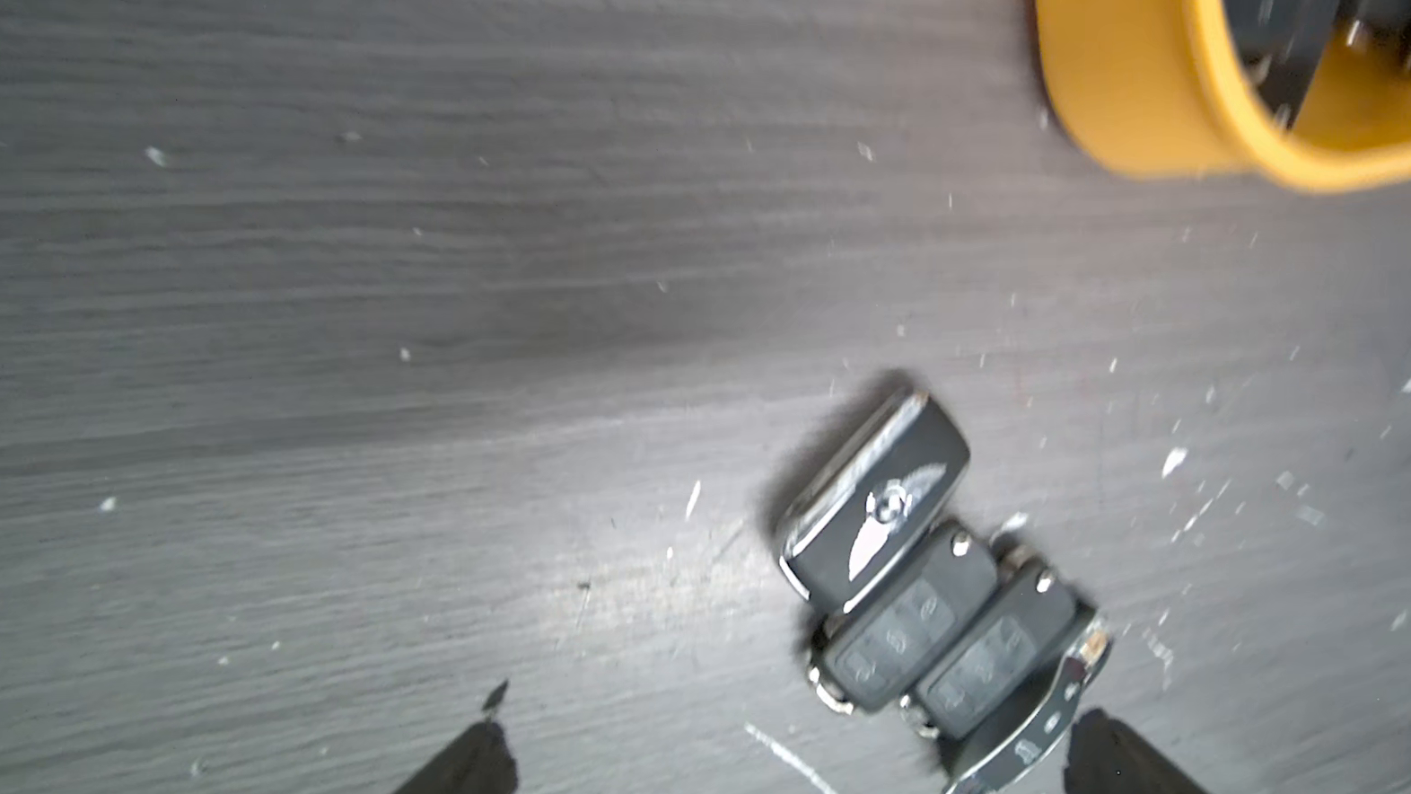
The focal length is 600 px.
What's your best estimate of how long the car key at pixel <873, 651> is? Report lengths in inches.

Approx. 2.7 inches.

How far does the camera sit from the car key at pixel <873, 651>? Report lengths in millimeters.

Approx. 183 millimeters.

